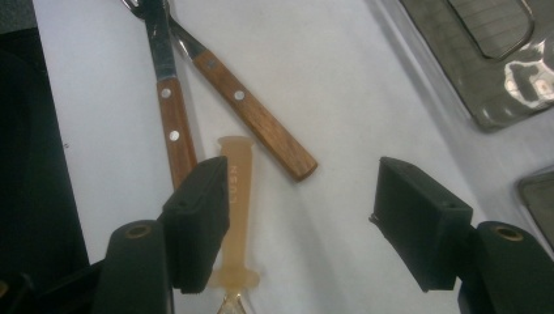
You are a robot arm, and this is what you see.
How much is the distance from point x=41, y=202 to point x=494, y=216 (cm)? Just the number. 27.3
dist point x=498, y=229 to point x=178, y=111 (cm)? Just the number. 15.2
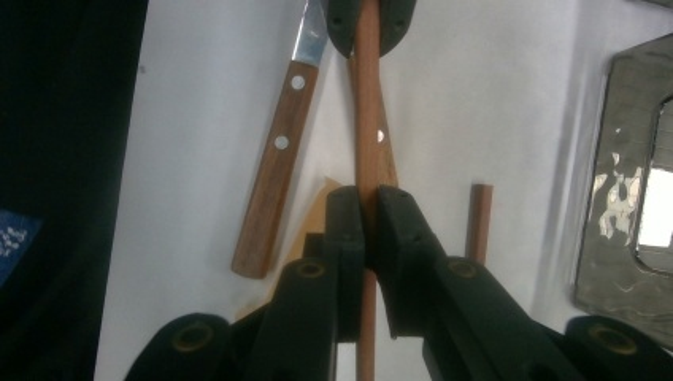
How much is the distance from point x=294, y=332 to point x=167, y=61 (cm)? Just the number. 14.1
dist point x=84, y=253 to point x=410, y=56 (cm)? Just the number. 18.9
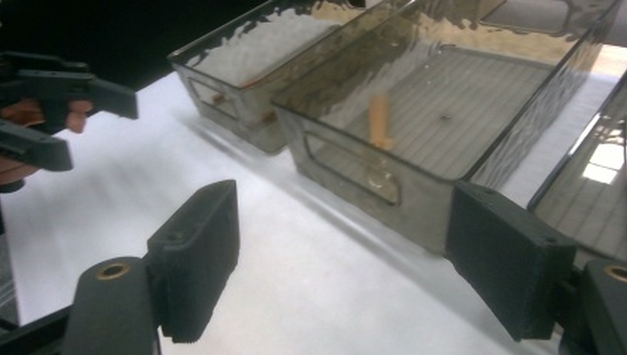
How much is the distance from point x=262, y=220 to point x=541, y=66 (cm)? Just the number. 31.7
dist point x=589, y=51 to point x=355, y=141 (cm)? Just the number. 20.8
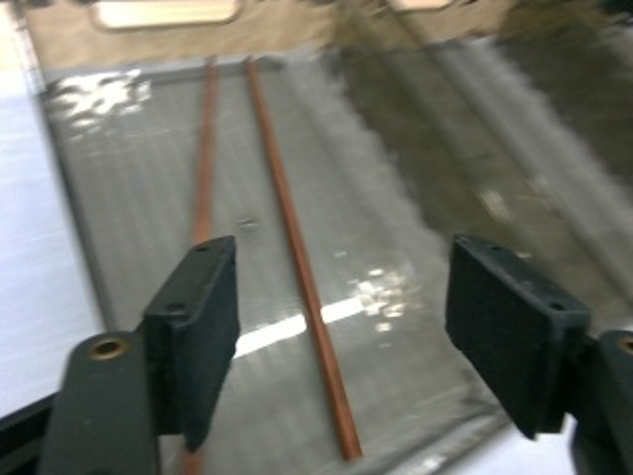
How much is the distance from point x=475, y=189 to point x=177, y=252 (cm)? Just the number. 14.3
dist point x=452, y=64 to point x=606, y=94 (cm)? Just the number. 11.8
